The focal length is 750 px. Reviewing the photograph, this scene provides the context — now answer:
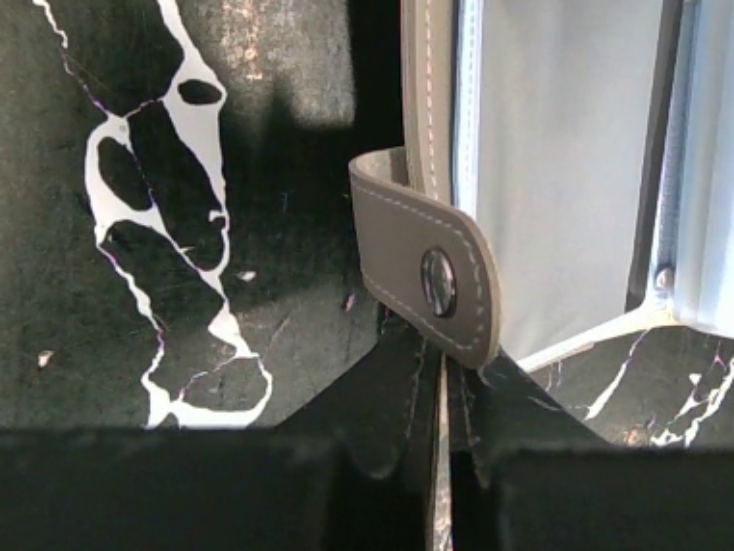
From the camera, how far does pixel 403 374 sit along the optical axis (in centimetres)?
10.0

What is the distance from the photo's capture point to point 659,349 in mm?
203

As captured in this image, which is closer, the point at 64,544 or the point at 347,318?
the point at 64,544

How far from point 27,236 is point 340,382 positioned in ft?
0.233

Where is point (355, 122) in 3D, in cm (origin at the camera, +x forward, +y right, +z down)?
(14.8, -0.2, -3.0)

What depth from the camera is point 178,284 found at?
15.0 centimetres

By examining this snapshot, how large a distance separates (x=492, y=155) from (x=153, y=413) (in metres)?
0.085

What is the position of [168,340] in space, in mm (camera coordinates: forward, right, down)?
(154, -38, 12)

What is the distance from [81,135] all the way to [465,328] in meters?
0.075

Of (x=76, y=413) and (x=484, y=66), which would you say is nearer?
(x=484, y=66)

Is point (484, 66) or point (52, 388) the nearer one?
point (484, 66)

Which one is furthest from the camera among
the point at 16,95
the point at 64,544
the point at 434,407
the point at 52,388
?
the point at 52,388

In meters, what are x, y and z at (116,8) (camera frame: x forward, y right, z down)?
(0.126, -0.041, -0.044)

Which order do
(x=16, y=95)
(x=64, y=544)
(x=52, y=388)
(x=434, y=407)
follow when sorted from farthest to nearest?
(x=52, y=388)
(x=16, y=95)
(x=434, y=407)
(x=64, y=544)

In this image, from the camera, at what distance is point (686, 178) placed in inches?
6.49

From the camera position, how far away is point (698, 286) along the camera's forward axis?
6.80 inches

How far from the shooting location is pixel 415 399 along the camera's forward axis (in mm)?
91

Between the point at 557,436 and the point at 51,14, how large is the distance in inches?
4.03

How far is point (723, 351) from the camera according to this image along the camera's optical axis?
0.698ft

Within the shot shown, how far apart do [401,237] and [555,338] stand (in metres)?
0.066

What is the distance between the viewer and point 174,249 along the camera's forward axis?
14.6 centimetres

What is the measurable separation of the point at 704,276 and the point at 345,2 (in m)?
0.104

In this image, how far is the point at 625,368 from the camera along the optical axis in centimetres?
20.1
